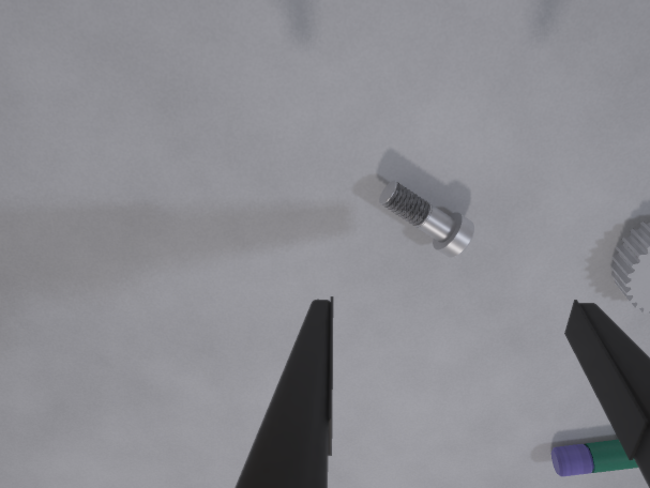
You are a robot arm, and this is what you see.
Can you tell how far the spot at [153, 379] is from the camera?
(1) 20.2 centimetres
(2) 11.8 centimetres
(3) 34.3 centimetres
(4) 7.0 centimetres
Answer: (1)
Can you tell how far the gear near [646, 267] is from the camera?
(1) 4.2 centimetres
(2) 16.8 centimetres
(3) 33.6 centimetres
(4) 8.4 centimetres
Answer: (2)
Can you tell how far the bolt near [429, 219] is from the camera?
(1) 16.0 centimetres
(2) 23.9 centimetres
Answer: (1)
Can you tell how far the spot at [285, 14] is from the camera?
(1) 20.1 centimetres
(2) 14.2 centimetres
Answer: (2)
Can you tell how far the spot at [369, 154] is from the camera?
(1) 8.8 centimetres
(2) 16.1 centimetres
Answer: (2)
